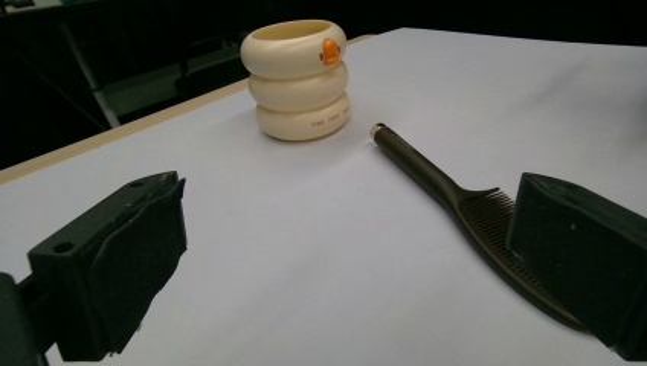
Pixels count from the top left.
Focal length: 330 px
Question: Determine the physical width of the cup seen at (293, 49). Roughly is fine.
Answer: 10 centimetres.

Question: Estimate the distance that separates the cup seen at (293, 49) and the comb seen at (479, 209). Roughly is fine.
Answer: 20 centimetres.

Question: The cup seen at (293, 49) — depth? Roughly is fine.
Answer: 29 centimetres.

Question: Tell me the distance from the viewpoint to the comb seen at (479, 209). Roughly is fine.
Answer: 23 centimetres.

